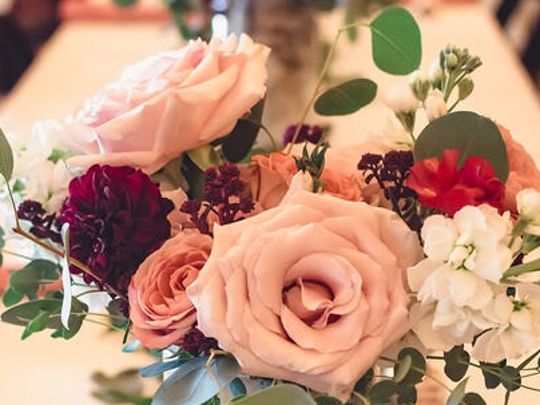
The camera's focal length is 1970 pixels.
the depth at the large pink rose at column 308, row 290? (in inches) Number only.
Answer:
38.4
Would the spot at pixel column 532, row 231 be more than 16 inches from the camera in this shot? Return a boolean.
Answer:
true
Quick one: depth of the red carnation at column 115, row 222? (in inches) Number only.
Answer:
40.2
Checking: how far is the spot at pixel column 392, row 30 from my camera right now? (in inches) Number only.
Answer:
42.9
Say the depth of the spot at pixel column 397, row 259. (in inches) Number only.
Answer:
39.4
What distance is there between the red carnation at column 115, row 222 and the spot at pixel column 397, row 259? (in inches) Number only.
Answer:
5.8
